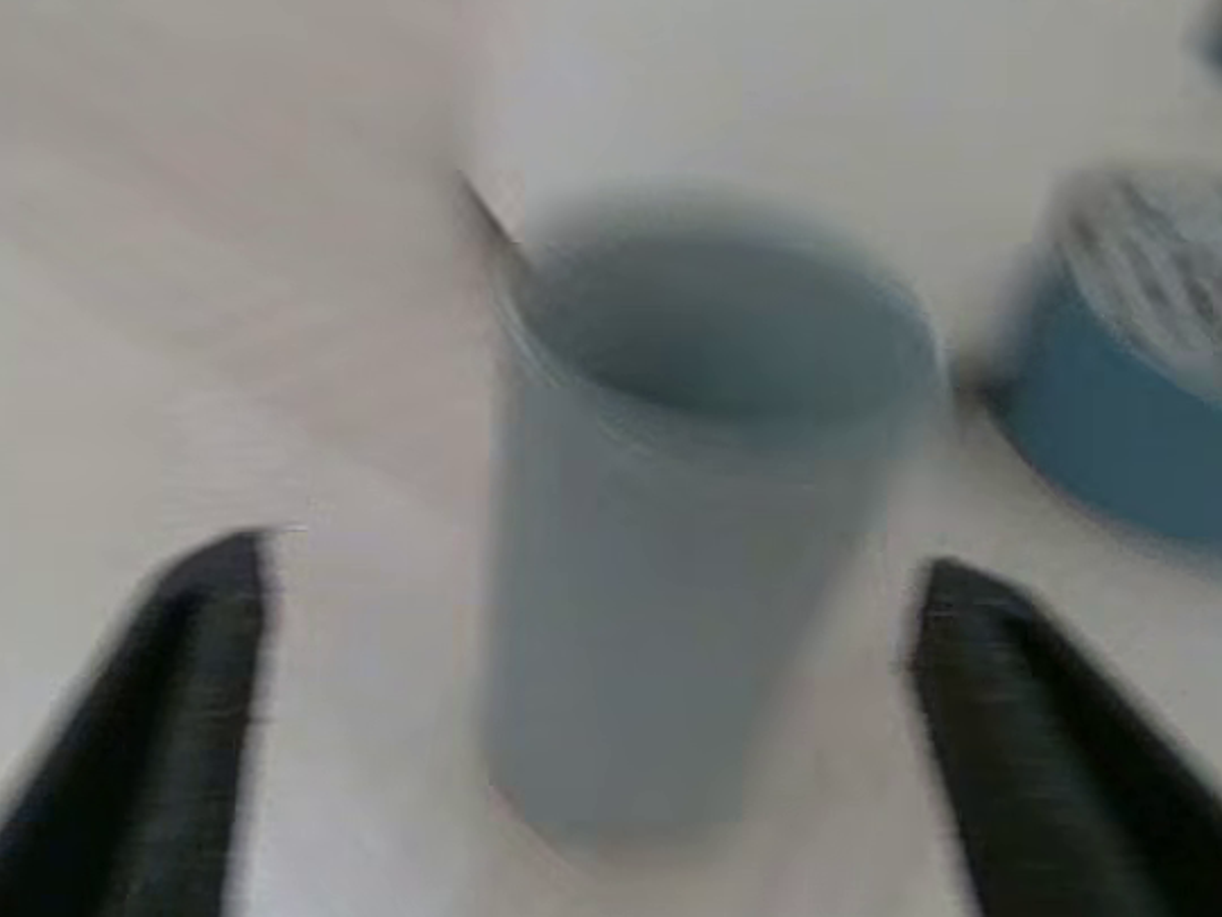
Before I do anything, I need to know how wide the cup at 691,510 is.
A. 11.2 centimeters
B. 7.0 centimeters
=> B. 7.0 centimeters
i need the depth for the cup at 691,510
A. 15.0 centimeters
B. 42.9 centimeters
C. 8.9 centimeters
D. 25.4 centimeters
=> D. 25.4 centimeters
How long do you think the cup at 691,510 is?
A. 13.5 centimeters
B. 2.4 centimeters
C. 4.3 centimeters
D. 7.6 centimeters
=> A. 13.5 centimeters
